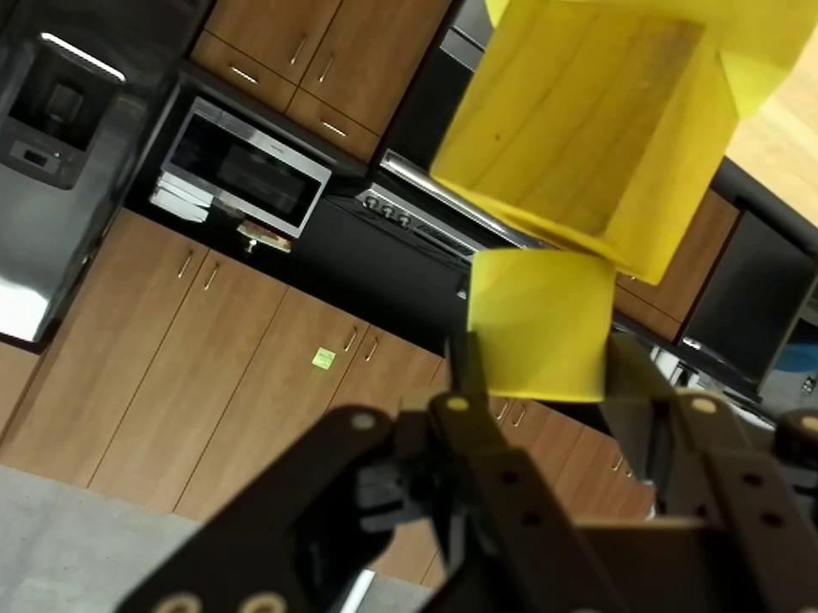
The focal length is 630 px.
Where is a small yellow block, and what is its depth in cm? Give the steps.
Position in the image: (542, 328)
Opposite edges: (532, 399), (545, 249)
Apparent size = sqrt((545 - 532)^2 + (399 - 249)^2) = 151 px
True size: about 3.8 cm
Depth = focal length * true size / apparent size = 630 * 3.8 / 151 = 15.9 cm
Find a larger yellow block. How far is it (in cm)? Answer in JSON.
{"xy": [567, 120], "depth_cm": 14.0}
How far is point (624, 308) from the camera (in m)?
2.785
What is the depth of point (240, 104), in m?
2.126
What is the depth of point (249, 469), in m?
2.674
